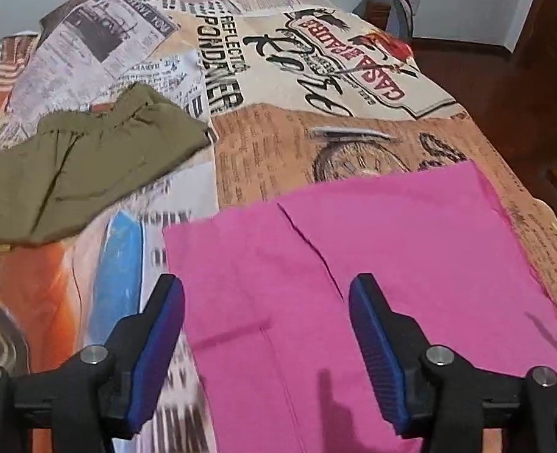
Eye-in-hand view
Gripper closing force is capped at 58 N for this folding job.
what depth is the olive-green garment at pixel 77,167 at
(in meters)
0.405 metres

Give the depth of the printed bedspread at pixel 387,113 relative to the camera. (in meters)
0.483 metres

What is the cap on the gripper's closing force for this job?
The closing force is capped at 58 N.

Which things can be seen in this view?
A bright pink cloth, an olive-green cloth item, a printed cover with lettering, a blue item, a brown floor and the gripper's dark fingers are in view.

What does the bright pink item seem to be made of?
It seems to be made of soft woven or knitted fabric.

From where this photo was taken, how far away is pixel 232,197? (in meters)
0.325 metres

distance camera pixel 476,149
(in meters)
0.450 metres

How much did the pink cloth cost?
The photo can't show what the pink cloth cost, so I can't tell.

